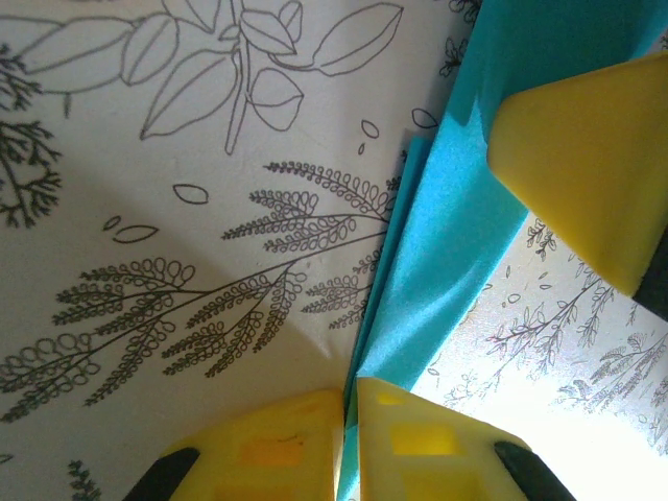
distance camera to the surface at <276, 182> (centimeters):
7
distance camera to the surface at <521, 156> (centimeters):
8
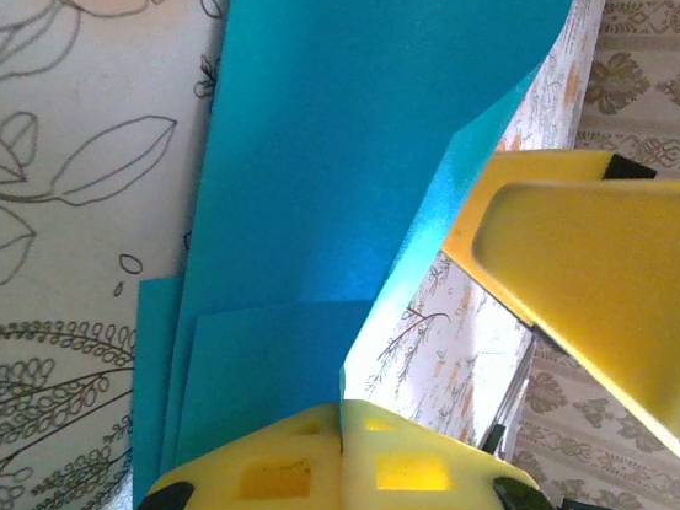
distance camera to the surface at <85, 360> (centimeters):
7
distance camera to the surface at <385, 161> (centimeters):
9
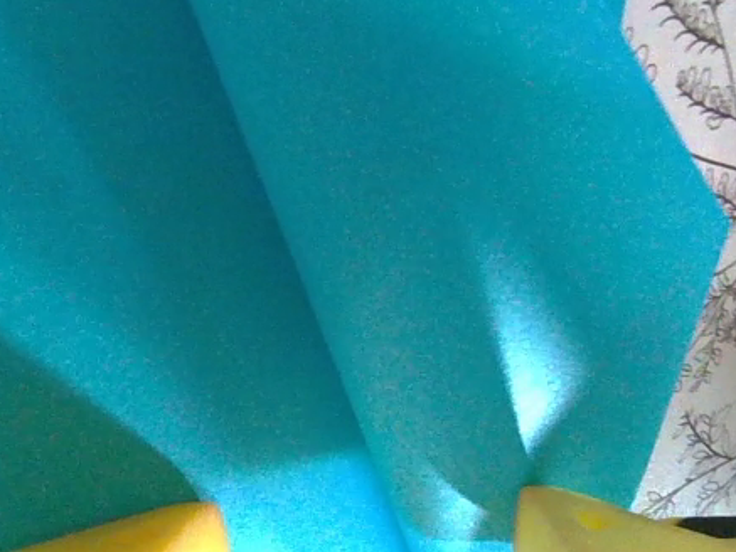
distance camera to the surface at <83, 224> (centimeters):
7
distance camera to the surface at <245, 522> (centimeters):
9
